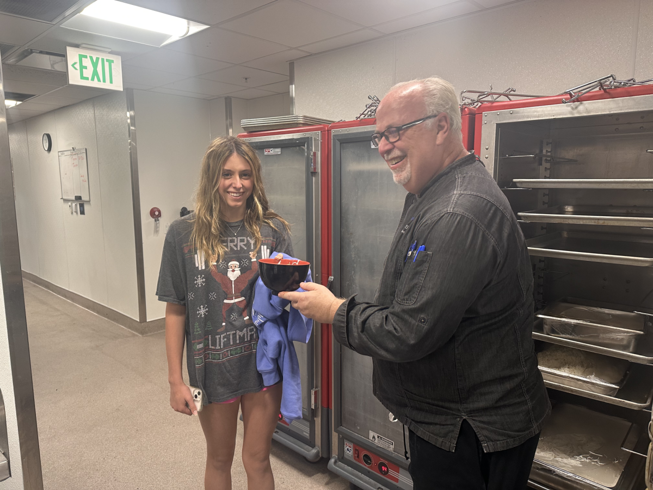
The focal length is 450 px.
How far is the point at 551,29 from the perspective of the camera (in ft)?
6.73

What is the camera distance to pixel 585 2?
1.95 metres

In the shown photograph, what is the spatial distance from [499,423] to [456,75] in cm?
186

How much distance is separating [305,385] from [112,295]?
3366 millimetres

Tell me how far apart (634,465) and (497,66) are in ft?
5.99

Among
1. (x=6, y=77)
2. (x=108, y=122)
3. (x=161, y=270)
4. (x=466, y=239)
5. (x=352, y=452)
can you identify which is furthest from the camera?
(x=108, y=122)

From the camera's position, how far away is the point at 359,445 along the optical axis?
2.22m

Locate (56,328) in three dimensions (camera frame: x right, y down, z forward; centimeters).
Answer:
(-290, 90, 480)

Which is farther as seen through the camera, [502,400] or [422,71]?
[422,71]

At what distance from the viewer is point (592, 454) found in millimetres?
1664

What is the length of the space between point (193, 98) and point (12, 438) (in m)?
4.25

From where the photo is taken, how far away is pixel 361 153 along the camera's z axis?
2029 millimetres

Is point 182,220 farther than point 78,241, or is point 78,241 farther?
point 78,241

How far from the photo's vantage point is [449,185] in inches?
45.7

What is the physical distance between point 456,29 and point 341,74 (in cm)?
83

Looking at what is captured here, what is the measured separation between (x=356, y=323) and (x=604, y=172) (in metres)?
1.29

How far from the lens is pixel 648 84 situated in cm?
130

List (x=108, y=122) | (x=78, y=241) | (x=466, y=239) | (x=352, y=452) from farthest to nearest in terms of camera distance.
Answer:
(x=78, y=241)
(x=108, y=122)
(x=352, y=452)
(x=466, y=239)

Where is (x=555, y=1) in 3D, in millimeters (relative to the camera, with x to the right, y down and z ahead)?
(1034, -1098, 2018)

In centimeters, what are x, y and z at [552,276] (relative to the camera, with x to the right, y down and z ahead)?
(100, 14, 197)

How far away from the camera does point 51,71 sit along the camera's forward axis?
3344 millimetres

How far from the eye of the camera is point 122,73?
11.9ft

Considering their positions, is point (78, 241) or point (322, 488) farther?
point (78, 241)
